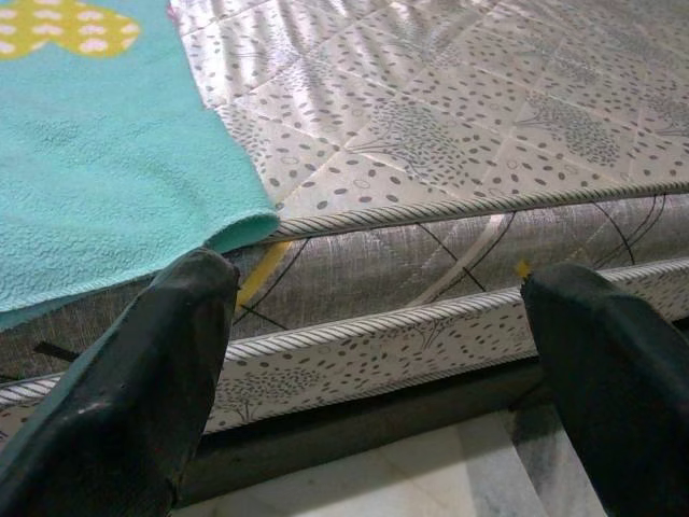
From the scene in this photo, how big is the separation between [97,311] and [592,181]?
0.353 metres

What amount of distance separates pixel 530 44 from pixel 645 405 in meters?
0.529

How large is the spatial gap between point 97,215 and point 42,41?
0.204 metres

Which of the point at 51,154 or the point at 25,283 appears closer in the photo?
the point at 25,283

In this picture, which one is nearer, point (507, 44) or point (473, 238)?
point (473, 238)

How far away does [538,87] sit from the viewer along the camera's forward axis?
0.425 meters

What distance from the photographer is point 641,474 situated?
0.214 ft

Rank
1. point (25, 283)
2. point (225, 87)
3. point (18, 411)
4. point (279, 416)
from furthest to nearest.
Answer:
point (279, 416), point (225, 87), point (18, 411), point (25, 283)

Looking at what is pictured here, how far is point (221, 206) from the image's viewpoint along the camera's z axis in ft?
0.768

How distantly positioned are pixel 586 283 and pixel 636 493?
0.035 m

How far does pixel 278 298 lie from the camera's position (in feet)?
0.852

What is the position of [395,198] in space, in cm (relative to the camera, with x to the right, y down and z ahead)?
(3.3, -3.6, 28.7)

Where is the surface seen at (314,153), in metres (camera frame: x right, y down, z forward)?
(-0.021, -0.070, 0.305)

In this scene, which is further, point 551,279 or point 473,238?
point 473,238

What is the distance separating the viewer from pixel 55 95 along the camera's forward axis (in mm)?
295

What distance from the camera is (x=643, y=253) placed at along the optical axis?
14.11 inches

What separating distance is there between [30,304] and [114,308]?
0.037 metres

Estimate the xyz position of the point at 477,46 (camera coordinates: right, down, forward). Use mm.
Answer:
(142, -221, 464)

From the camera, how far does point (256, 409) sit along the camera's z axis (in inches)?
14.10

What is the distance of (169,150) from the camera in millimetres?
270

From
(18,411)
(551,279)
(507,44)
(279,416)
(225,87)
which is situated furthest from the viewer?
(507,44)

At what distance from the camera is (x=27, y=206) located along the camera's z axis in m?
0.230

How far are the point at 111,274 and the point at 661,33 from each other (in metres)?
0.731
